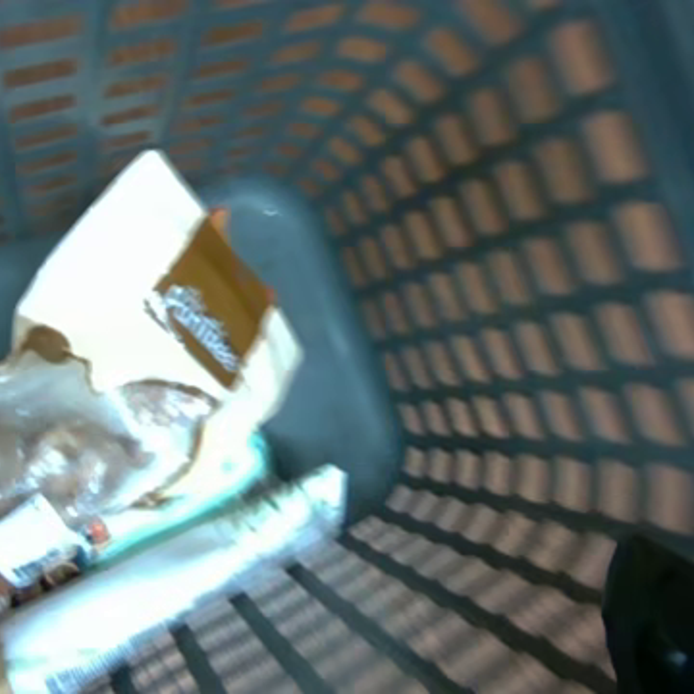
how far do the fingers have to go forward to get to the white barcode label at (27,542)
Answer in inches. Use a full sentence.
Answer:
In the gripper's forward direction, the gap from the tips to the white barcode label at (27,542) measures 5.9 inches.
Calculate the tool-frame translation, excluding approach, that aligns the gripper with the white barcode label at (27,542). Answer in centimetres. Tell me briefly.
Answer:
The gripper should go 10.9 centimetres left and 13.6 centimetres down.
